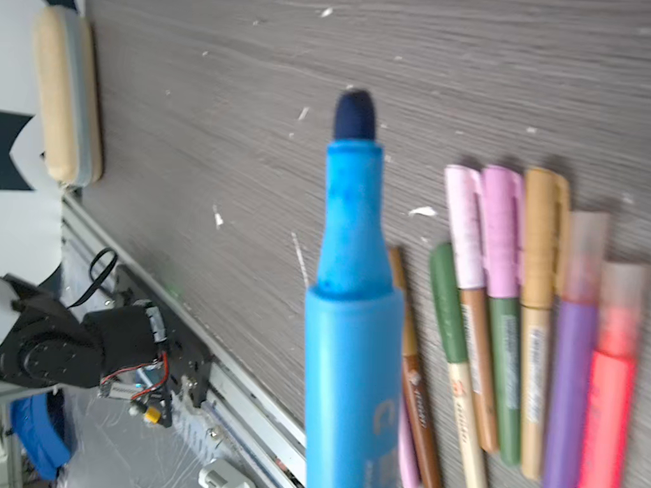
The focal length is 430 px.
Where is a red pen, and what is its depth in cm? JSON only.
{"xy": [624, 279], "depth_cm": 16.8}
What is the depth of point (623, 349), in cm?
17.1
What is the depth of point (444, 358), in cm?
24.0
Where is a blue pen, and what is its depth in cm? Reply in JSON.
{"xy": [352, 319], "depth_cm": 5.8}
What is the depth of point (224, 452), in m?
0.402
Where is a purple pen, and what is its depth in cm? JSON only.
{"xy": [581, 250], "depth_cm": 17.6}
